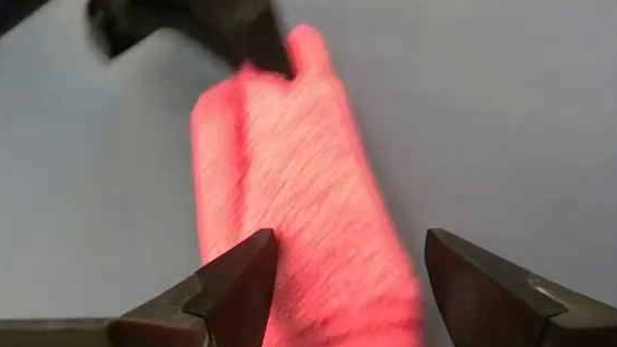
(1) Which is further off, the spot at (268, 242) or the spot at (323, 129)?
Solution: spot at (323, 129)
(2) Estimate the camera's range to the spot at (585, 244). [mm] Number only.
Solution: 99
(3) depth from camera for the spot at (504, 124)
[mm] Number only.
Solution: 125
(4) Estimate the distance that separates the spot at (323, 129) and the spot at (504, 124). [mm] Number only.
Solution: 66
